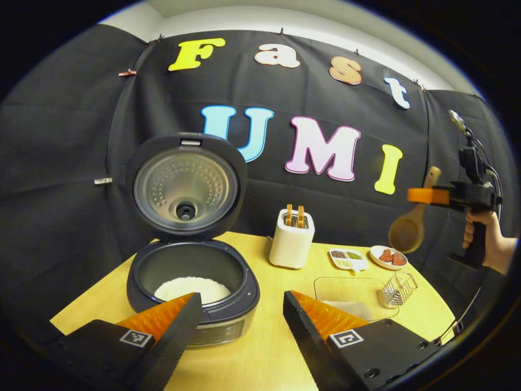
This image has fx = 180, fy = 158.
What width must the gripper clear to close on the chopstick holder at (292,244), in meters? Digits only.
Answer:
0.119
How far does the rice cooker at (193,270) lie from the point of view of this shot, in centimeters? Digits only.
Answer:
39.8
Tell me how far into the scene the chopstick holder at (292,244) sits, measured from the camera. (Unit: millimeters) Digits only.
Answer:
532
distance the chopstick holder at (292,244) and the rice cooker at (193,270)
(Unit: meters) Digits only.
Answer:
0.300
